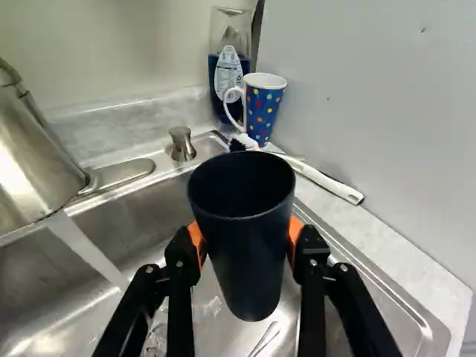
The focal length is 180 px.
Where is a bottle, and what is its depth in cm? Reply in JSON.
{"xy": [230, 26], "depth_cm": 32.8}
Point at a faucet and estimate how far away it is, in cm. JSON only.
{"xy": [42, 176], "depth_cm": 9.1}
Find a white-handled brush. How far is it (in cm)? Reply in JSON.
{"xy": [240, 141], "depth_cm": 36.1}
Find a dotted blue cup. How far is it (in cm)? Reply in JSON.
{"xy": [262, 98], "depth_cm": 34.3}
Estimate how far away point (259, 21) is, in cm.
38.1
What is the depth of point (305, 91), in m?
0.349
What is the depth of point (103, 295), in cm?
36.2
